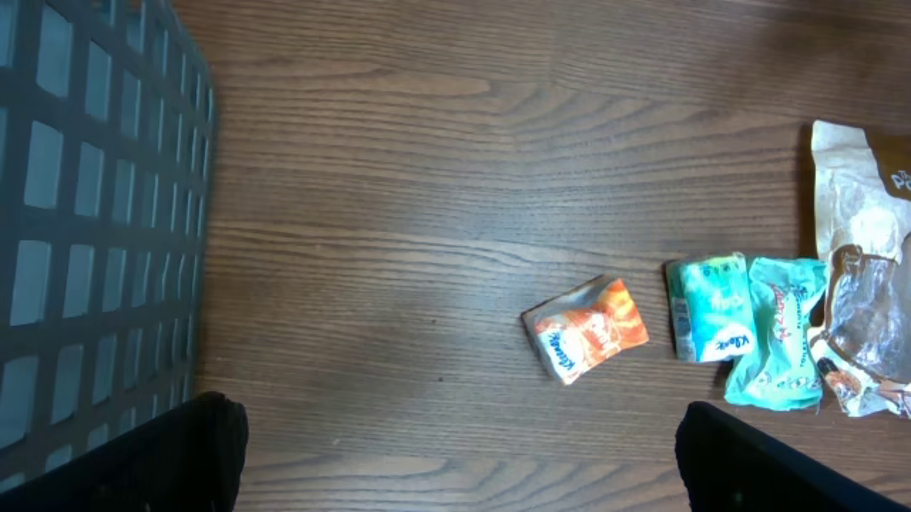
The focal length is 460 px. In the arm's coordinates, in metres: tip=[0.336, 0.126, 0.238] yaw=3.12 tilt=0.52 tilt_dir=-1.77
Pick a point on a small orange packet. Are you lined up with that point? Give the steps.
Small orange packet: at (587, 324)
Going straight down, the gripper lands at: (422, 322)
Gap right in the image ≈ 0.112 m
Gap up in the image ≈ 0.000 m
Image right, in the arm's axes = (cos(yaw), sin(yaw)) = (cos(3.12), sin(3.12)) = (-1.000, 0.022)
Image up, in the arm's axes = (-sin(yaw), cos(yaw)) = (-0.022, -1.000)
Move = gap right * image right + gap up * image up = 0.112 * (-1.000, 0.022) + 0.000 * (-0.022, -1.000) = (-0.112, 0.002) m
New position = tip + move = (0.336, 0.126) + (-0.112, 0.002) = (0.224, 0.128) m
Distance to move = sqrt((-0.112)^2 + 0.002^2) = 0.112 m
Lined up (within 0.02 m)? 0.112 >= 0.02, so no
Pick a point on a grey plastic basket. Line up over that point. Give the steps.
Grey plastic basket: at (106, 80)
Going straight down, the gripper lands at: (422, 322)
Gap right in the image ≈ -0.123 m
Gap up in the image ≈ 0.103 m
Image right, in the arm's axes = (cos(yaw), sin(yaw)) = (cos(3.12), sin(3.12)) = (-1.000, 0.022)
Image up, in the arm's axes = (-sin(yaw), cos(yaw)) = (-0.022, -1.000)
Move = gap right * image right + gap up * image up = -0.123 * (-1.000, 0.022) + 0.103 * (-0.022, -1.000) = (0.121, -0.106) m
New position = tip + move = (0.336, 0.126) + (0.121, -0.106) = (0.457, 0.020) m
Distance to move = sqrt(0.121^2 + (-0.106)^2) = 0.161 m
Lined up before moving (within 0.02 m)? 0.161 >= 0.02, so no
